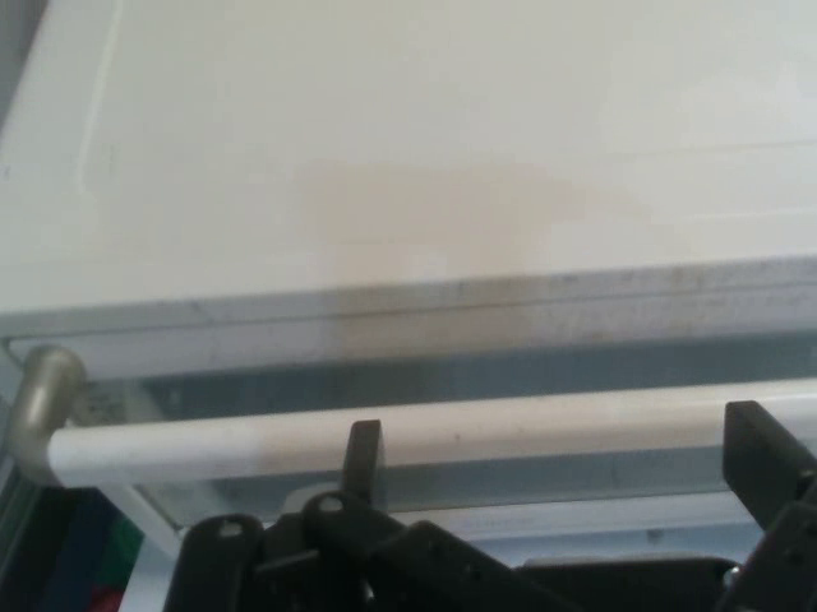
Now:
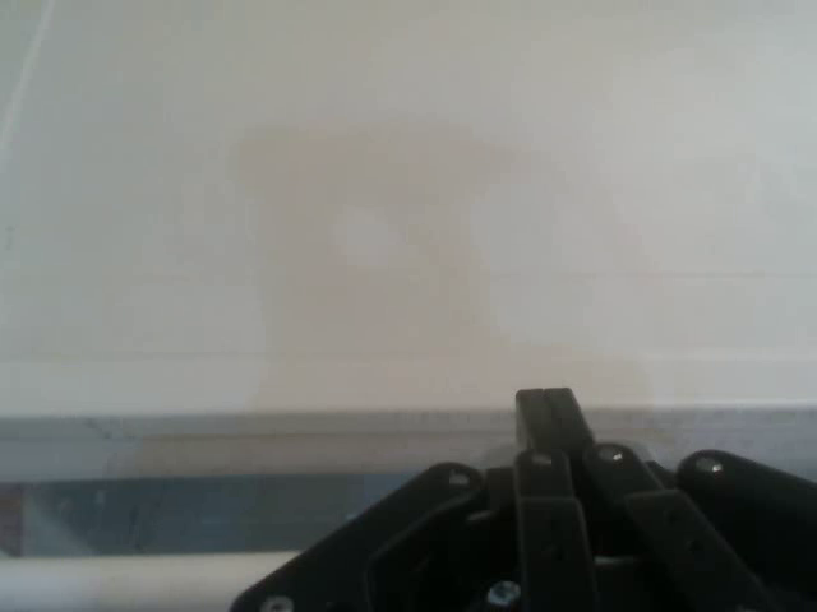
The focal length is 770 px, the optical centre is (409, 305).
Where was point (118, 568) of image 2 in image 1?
[228, 422]
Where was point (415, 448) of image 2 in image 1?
[481, 322]
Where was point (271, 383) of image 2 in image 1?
[348, 265]
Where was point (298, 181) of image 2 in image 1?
[359, 102]
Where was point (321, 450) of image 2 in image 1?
[396, 329]
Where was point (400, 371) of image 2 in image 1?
[462, 249]
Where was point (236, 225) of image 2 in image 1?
[308, 141]
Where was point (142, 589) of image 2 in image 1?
[250, 438]
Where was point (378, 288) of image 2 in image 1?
[438, 183]
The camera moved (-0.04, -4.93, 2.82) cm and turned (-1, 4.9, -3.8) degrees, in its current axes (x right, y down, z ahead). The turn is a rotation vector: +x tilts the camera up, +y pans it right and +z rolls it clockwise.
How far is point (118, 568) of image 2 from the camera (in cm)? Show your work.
In image 1: (228, 422)
Lens distortion: small
Corrected for the turn = (228, 422) rotated by (1, -4.9, 3.8) degrees = (150, 396)
Shift in y = 396 - 568 = -172 px
Pixels from centre = 396 - 305 = 91 px
Depth = (focal length * move down - pixels from centre * move ahead) / shift = (770 * (-4.93) - 91 * 2.82) / (-172) = (-3796.1 - 256.62) / (-172) = -4052.72 / (-172) = 23.6 cm
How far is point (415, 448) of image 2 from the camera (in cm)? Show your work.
In image 1: (481, 322)
Lens distortion: small
Corrected for the turn = (481, 322) rotated by (1, -4.9, 3.8) degrees = (414, 311)
Shift in y = 311 - 448 = -137 px
Pixels from centre = 311 - 305 = 6 px
Depth = (focal length * move down - pixels from centre * move ahead) / shift = (770 * (-4.93) - 6 * 2.82) / (-137) = (-3796.1 - 16.92) / (-137) = -3813.02 / (-137) = 27.8 cm
